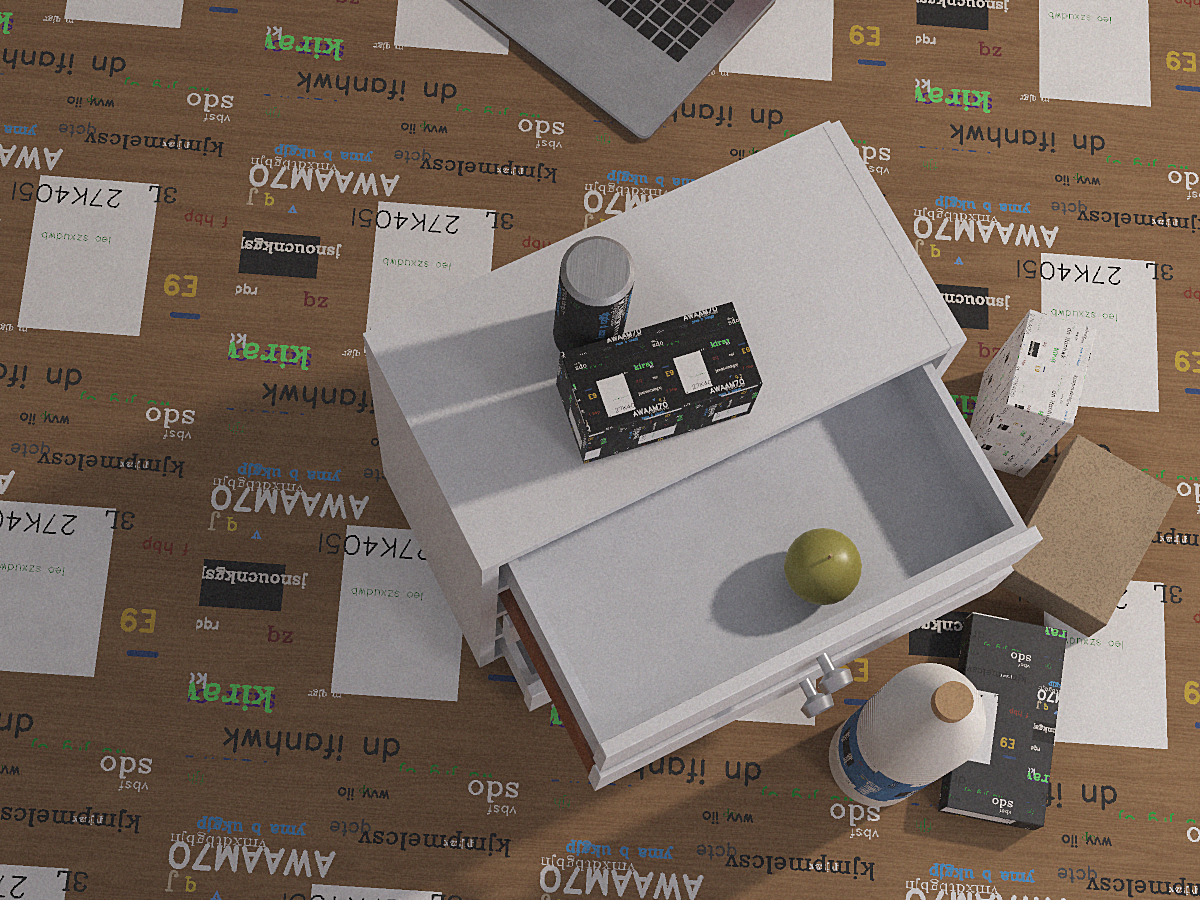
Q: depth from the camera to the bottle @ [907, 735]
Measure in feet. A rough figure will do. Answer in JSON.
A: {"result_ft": 5}
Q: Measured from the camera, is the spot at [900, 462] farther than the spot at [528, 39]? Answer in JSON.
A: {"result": false}
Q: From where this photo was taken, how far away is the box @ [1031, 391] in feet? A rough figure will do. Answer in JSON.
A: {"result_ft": 6}
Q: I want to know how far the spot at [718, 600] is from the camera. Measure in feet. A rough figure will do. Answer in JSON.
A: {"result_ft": 5}
